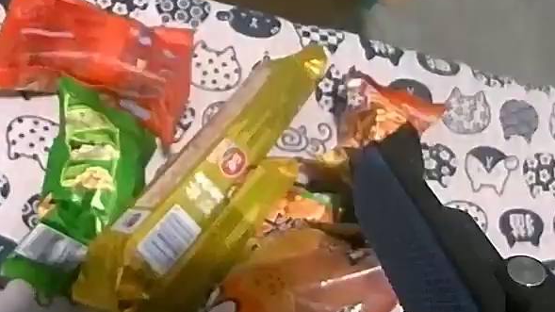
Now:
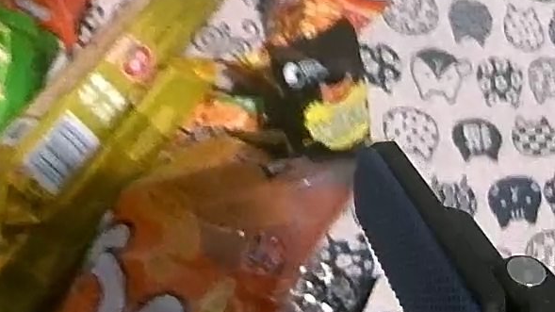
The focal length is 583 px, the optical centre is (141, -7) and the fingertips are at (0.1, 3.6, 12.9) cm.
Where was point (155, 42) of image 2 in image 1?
[248, 145]
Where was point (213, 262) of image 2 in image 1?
out of view
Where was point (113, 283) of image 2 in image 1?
out of view
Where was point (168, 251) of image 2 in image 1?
out of view
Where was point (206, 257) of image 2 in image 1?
out of view
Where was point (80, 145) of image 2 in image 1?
[185, 233]
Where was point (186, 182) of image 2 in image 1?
[282, 267]
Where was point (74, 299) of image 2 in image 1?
out of view
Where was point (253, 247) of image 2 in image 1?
out of view
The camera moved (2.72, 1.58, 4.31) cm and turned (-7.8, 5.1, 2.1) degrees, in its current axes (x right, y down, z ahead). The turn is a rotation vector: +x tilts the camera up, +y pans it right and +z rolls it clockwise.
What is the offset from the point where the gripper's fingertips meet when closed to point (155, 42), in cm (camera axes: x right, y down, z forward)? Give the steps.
Match in image 1: (248, 145)
Lens distortion: too large to triangulate
Estimated depth ≈ 29.0 cm
Right of the camera = (x - centre x) · depth / focal length = (155 - 141) · 29.0 / 583 = 0.7 cm
Down from the camera = (y - centre y) · depth / focal length = (42 - (-7)) · 29.0 / 583 = 2.4 cm
Offset = (right, down, depth) - fingertips = (0.7, 2.4, 29.0) - (0.1, 3.6, 12.9) = (0.6, -1.2, 16.1) cm
Between the fingers? no
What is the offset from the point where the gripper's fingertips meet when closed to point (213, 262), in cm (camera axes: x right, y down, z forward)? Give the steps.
Match in image 1: out of view, so can't triangulate
Estimated depth ≈ 17.7 cm
Right of the camera ≈ 2.4 cm
Down from the camera ≈ 8.9 cm
Offset = (right, down, depth) - fingertips = (2.4, 8.9, 17.7) - (0.1, 3.6, 12.9) = (2.3, 5.3, 4.8) cm
Between the fingers? no
